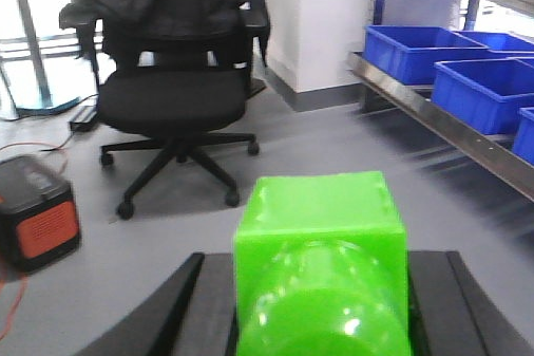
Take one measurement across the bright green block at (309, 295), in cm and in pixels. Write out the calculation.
True span: about 3.1 cm
Edges: (237, 299), (408, 291)
Span in pixels = sqrt((408 - 237)^2 + (299 - 291)^2) = 171 px
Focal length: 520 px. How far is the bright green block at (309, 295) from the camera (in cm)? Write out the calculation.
Depth = focal length * true span / span in pixels = 520 * 3.1 / 171 = 9.4 cm
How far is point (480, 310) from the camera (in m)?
0.090
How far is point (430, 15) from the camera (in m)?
2.659
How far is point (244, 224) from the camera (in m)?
0.100
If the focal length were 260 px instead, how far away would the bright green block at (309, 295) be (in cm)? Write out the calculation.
Depth = focal length * true span / span in pixels = 260 * 3.1 / 171 = 4.7 cm
